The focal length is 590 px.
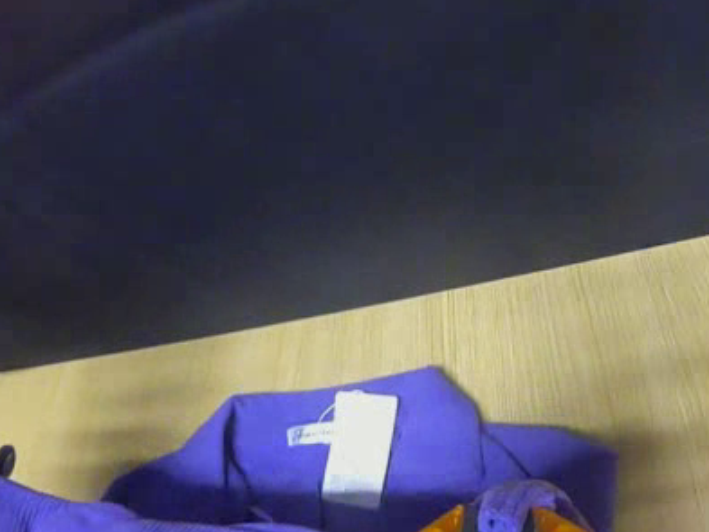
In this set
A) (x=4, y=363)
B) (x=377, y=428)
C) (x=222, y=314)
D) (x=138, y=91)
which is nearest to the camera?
(x=138, y=91)

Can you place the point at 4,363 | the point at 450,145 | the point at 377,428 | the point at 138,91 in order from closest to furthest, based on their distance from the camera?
the point at 138,91 < the point at 450,145 < the point at 377,428 < the point at 4,363

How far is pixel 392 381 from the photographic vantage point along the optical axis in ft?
1.30

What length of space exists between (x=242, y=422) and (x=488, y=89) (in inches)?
12.99

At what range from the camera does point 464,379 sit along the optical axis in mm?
391

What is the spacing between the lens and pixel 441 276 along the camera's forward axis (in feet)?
1.38

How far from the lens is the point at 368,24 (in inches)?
8.11

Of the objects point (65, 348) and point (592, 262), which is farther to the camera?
point (65, 348)

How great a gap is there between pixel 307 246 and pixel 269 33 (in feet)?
0.59

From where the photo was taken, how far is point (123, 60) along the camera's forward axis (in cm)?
21.5

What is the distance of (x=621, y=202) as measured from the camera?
1.078ft

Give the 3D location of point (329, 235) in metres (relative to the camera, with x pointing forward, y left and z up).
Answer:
(0.355, 0.016, 0.021)

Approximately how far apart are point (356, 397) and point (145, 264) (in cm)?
17.9

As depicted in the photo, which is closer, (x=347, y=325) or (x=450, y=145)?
(x=450, y=145)

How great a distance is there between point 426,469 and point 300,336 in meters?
0.18

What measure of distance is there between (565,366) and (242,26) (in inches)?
12.00

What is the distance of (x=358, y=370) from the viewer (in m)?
0.44

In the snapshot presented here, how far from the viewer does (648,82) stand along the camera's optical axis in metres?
0.23

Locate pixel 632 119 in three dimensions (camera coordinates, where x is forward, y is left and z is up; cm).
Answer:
(25.5, -13.5, 8.4)

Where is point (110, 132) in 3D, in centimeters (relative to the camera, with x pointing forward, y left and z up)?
(25.6, 12.0, 7.1)

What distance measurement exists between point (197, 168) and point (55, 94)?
0.09m

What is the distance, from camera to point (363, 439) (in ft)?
1.24

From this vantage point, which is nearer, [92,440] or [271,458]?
[271,458]
